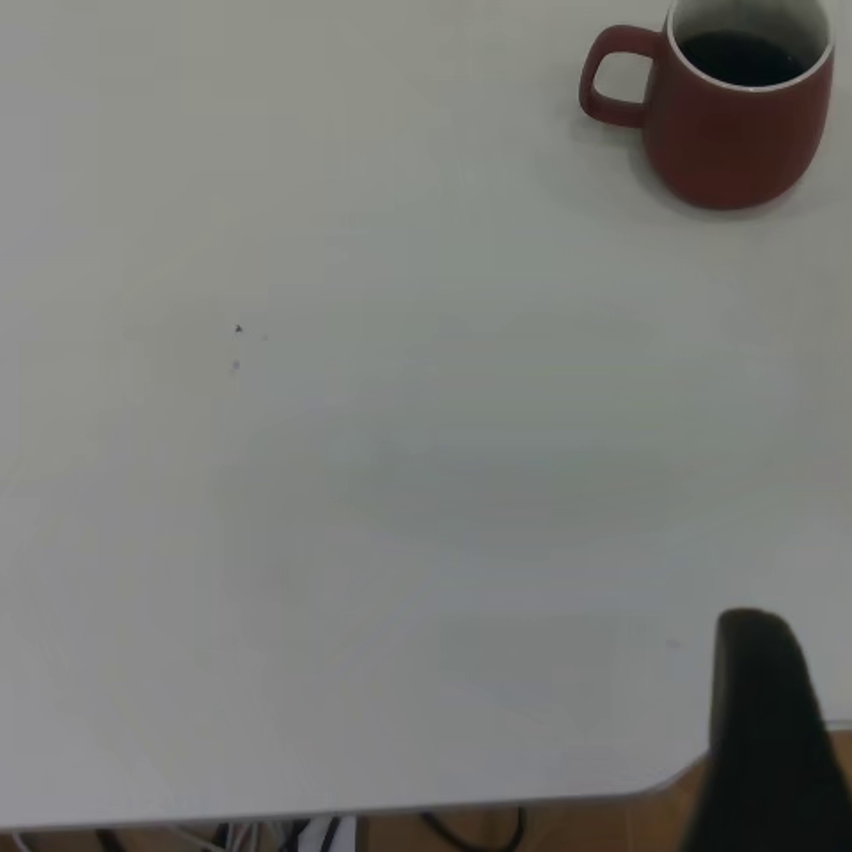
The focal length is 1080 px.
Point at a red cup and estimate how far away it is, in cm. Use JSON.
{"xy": [737, 110], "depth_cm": 49.3}
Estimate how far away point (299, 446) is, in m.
0.509
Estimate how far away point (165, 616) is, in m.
0.477
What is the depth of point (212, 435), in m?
0.512
